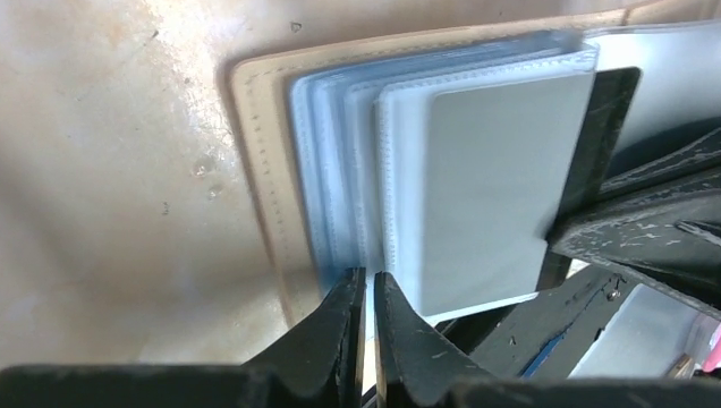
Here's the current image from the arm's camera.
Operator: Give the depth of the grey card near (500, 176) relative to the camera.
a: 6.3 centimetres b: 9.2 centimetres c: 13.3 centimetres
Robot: c
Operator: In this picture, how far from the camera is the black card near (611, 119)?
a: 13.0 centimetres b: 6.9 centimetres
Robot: a
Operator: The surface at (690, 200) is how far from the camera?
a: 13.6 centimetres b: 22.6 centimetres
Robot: a
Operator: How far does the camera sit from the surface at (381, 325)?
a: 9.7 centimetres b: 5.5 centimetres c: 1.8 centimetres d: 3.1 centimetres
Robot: a
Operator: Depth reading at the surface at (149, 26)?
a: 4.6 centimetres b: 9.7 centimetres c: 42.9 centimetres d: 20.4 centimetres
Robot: b
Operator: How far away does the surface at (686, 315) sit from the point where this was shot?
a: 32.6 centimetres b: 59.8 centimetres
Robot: b
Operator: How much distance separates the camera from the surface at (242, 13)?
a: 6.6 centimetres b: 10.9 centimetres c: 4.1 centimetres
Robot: b
